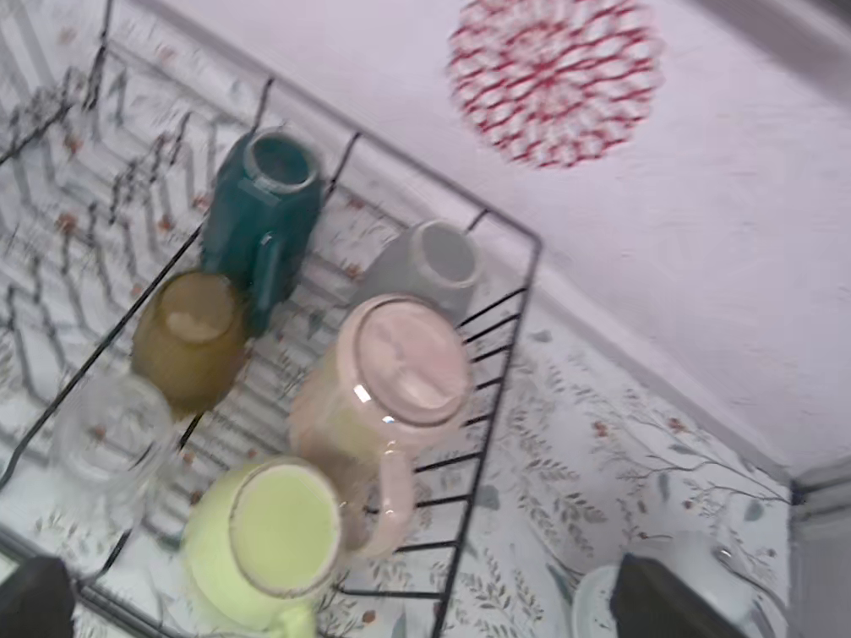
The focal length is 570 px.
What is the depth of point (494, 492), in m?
0.463
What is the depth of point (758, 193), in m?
0.459
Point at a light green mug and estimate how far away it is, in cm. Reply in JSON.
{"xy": [264, 526], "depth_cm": 27.9}
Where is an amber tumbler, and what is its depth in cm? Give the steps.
Pixel: (191, 329)
Endpoints: (152, 296), (234, 379)
Size in the image = √((234 − 152)² + (379 − 296)²) = 117 px
Actual size ≈ 6.9 cm
Depth = focal length × actual size ÷ size in the image = 570 × 6.9 ÷ 117 = 33.6 cm
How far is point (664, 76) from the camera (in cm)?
44.0
